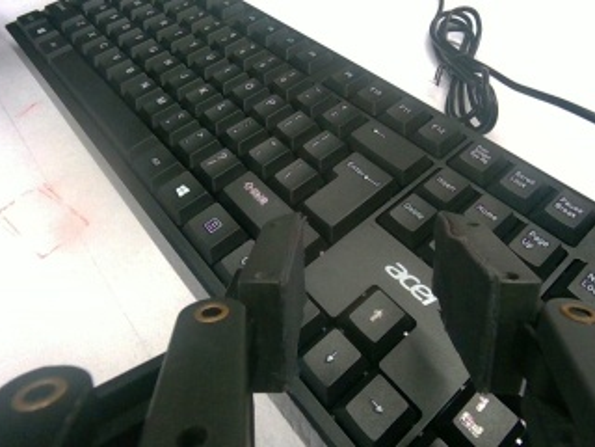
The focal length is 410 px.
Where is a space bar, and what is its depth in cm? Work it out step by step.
Position in the image: (114, 118)
Edge pixels: (87, 111), (111, 90)
Size in the image = sqrt((111 - 87)^2 + (111 - 90)^2) = 32 px
Physical size ≈ 1.6 cm
Depth = focal length * physical size / size in the image = 410 * 1.6 / 32 = 20.5 cm
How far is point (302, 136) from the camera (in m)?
0.18
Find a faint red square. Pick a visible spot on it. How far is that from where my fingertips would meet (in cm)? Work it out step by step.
Where the fingertips would meet: at (366, 246), depth ≈ 11.2 cm
Faint red square: at (38, 218), depth ≈ 18.4 cm
Ahead = object depth - fingertip depth = 18.4 - 11.2 = 7.2 cm
Right of the fingertips ≈ -14.4 cm
Down from the fingertips ≈ -0.8 cm
Straight-line distance = sqrt(ahead^2 + right^2 + down^2) = sqrt(7.2^2 + (-14.4)^2 + (-0.8)^2) = 16.1 cm
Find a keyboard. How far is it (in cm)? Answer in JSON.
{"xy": [248, 131], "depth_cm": 18.0}
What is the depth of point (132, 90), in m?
0.21
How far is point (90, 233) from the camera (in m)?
0.18
